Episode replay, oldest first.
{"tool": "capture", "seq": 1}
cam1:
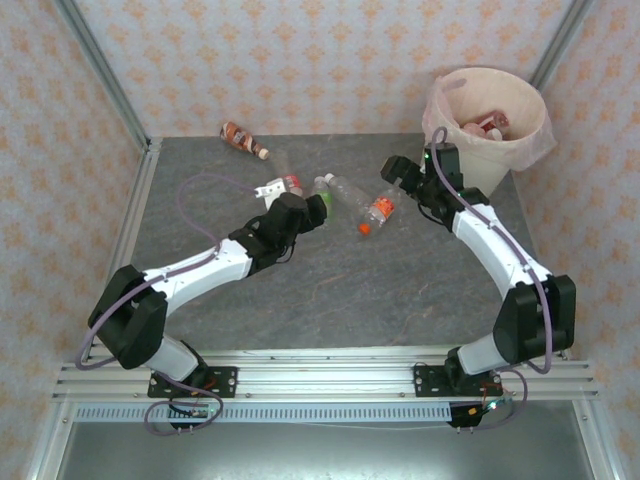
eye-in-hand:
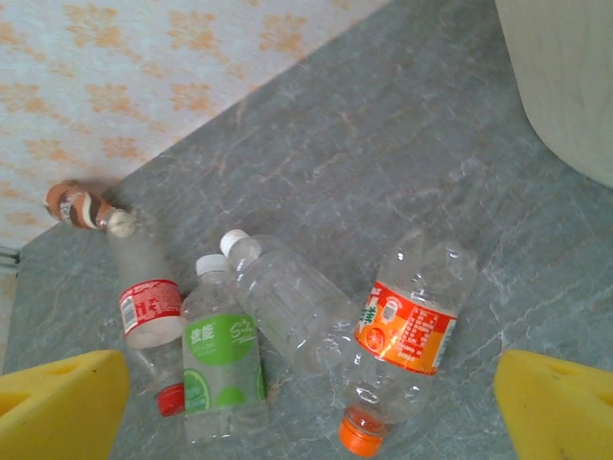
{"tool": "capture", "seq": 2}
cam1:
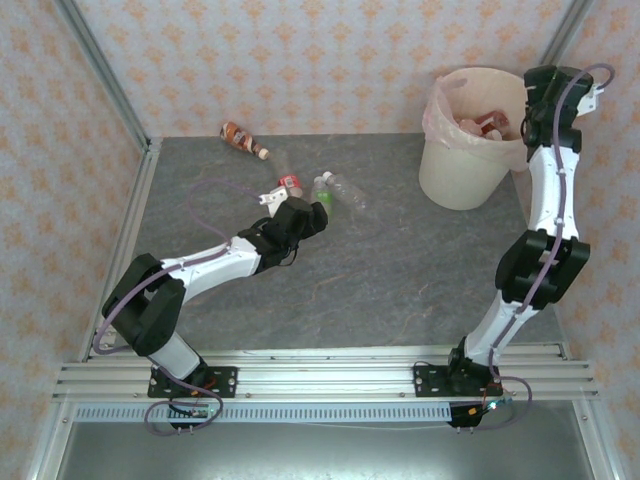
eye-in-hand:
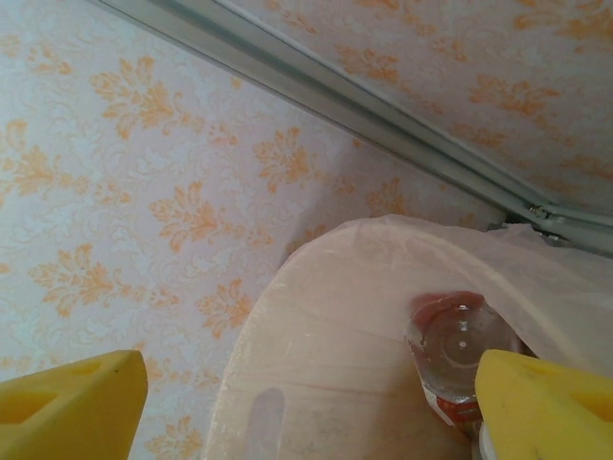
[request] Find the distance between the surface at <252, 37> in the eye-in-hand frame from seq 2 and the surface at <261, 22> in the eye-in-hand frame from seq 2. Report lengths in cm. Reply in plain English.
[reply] I get 1.2cm.
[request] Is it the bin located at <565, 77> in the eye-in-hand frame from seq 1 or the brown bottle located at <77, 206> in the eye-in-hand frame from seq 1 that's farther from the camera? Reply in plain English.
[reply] That's the brown bottle.
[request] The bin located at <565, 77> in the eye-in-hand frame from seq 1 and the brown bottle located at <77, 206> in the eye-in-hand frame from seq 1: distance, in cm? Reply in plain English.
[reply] About 56.0cm apart.
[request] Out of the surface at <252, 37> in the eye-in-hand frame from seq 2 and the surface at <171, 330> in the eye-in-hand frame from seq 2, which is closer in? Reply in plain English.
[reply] The surface at <252, 37> in the eye-in-hand frame from seq 2 is the nearer one.
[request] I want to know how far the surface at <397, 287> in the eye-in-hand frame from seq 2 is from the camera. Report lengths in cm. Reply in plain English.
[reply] The depth is 25.3cm.
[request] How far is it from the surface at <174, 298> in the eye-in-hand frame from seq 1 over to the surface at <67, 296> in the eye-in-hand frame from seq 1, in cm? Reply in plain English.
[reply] Just about 28.7cm.
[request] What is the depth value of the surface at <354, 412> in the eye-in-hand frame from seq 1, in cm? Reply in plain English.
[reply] Estimated at 25.4cm.
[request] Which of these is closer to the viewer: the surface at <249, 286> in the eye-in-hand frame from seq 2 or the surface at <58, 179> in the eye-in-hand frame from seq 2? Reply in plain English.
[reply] The surface at <58, 179> in the eye-in-hand frame from seq 2 is the nearer one.
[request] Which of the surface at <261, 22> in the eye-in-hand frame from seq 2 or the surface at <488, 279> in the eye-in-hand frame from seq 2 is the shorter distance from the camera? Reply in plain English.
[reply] Looks like the surface at <488, 279> in the eye-in-hand frame from seq 2.
